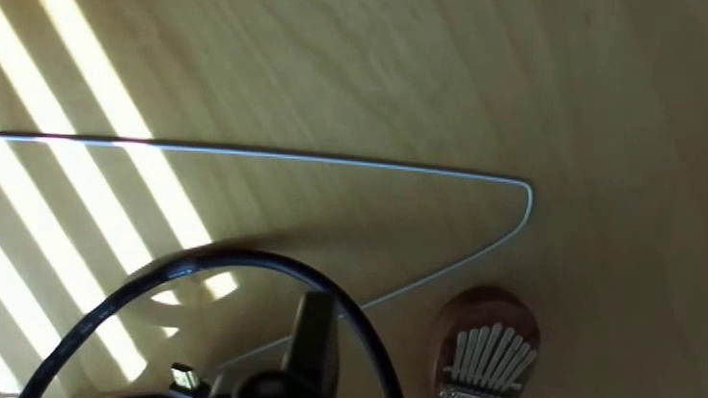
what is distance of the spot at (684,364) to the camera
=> 14.2 inches
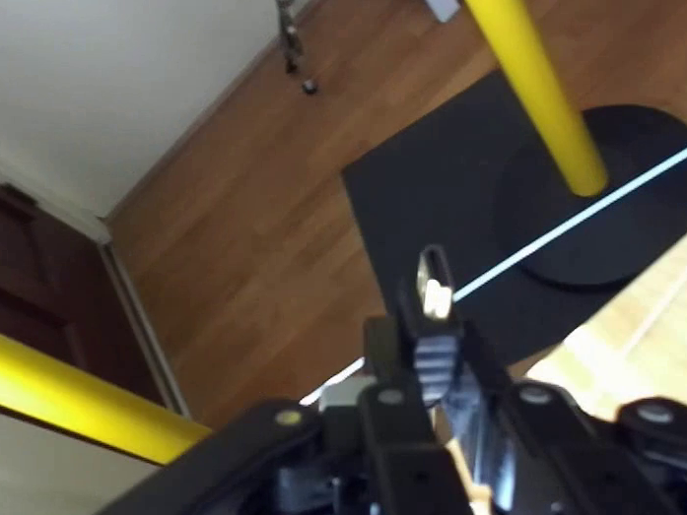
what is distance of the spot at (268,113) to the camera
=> 79.4 inches
